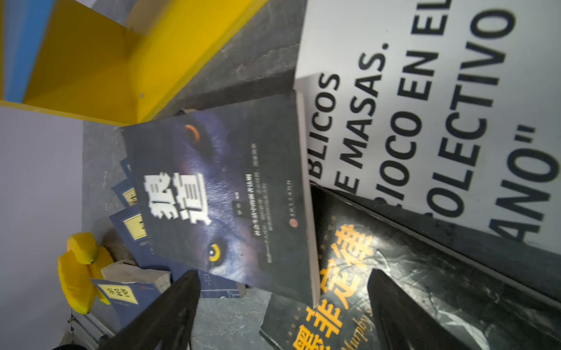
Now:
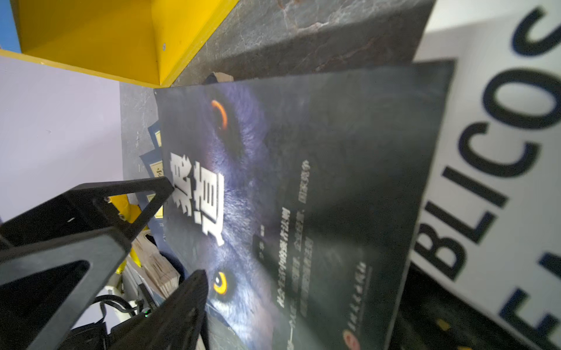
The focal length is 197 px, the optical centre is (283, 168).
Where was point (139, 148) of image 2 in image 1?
[106, 186]
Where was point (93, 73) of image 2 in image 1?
[79, 117]
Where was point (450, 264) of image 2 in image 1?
[318, 172]
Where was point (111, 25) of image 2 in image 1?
[95, 80]
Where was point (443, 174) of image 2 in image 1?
[309, 135]
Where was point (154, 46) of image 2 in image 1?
[131, 95]
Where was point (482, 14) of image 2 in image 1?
[310, 74]
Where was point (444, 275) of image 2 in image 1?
[317, 178]
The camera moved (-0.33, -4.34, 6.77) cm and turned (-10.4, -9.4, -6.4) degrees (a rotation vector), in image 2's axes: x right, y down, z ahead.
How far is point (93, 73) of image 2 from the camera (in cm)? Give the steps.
In image 1: (79, 117)
Lens distortion: small, but non-square pixels can throw off triangulation
Estimated depth ~ 23.4 cm
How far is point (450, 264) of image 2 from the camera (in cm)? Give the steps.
In image 1: (318, 172)
Lens distortion: small
Without the rotation = (318, 172) rotated by (10.4, 9.4, 6.4) degrees = (355, 141)
Parallax in y = 141 - 264 = -123 px
Pixels from centre = 141 - 168 = -27 px
Depth = (focal length * move down - pixels from centre * move ahead) / parallax = (197 * (-4.34) - (-27) * 6.77) / (-123) = (-854.98 - (-182.79)) / (-123) = -672.19 / (-123) = 5.5 cm
